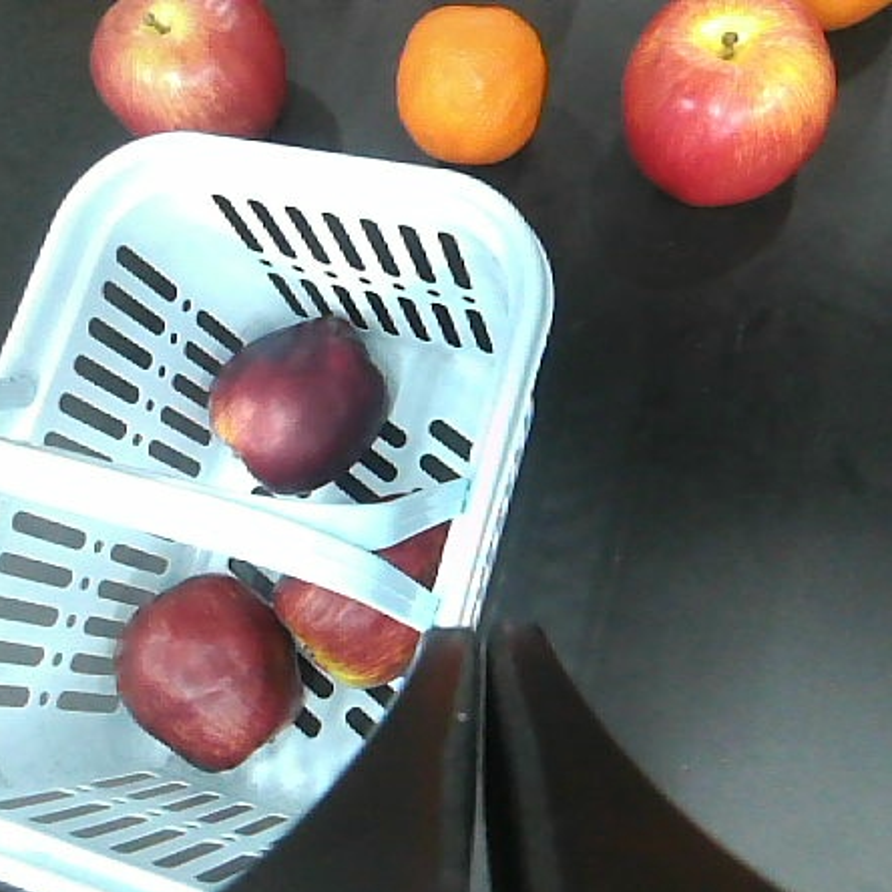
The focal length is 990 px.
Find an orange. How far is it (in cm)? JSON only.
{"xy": [471, 83], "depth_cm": 48.6}
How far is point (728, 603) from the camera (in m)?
0.46
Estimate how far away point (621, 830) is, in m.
0.07
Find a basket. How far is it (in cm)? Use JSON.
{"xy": [77, 846], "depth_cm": 34.9}
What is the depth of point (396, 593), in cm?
28.9
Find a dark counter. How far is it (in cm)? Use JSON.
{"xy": [838, 605], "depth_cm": 44.6}
